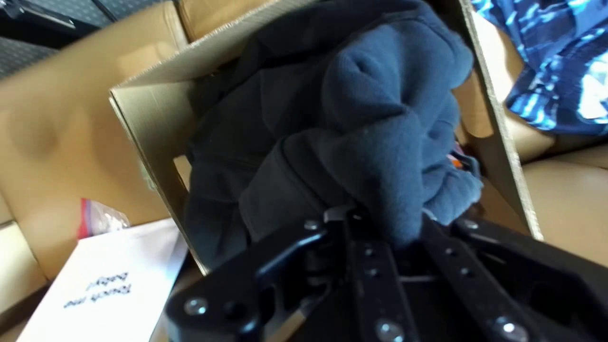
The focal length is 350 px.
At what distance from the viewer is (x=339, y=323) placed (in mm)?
82

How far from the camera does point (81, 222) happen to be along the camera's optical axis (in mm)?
783

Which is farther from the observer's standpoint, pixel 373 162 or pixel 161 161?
pixel 161 161

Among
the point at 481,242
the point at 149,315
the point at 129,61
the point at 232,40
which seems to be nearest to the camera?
the point at 481,242

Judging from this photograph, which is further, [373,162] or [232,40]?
[232,40]

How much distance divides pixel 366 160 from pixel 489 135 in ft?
1.047

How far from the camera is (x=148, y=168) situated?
0.439 metres

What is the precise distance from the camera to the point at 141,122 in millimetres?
449

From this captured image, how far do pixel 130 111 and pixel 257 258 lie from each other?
1.328 feet

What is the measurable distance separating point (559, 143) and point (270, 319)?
67.3 cm

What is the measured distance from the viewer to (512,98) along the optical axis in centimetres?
58.6

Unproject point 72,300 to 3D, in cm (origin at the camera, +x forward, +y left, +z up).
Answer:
(60.8, 40.5, -22.4)

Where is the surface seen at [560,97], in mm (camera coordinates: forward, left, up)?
(567, -414, 121)

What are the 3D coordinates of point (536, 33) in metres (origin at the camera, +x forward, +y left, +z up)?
(0.545, -0.362, 0.217)

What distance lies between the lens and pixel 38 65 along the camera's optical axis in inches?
30.02

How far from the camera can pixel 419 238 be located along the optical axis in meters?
0.117

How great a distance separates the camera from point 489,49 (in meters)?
0.577

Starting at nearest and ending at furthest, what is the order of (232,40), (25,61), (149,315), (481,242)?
(481,242) < (232,40) < (149,315) < (25,61)

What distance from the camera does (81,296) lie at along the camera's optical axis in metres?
0.611

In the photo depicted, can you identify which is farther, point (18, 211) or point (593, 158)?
point (18, 211)

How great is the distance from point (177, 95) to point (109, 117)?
29.2 cm

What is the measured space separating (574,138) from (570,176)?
0.105 m

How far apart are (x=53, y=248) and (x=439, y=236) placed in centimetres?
96.3
